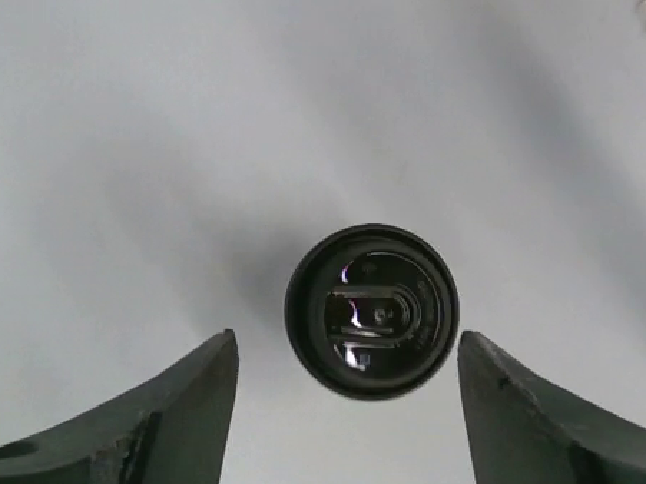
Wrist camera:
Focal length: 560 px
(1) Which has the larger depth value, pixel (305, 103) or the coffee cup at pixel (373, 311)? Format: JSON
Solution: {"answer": "pixel (305, 103)"}
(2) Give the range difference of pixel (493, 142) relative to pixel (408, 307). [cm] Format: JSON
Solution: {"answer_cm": 15.1}
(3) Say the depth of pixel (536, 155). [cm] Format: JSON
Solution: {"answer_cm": 43.1}
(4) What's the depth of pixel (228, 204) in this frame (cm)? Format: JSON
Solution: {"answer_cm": 37.5}
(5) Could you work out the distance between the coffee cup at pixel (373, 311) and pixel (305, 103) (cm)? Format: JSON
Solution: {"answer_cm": 18.5}
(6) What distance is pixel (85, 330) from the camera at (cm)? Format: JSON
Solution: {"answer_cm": 34.4}
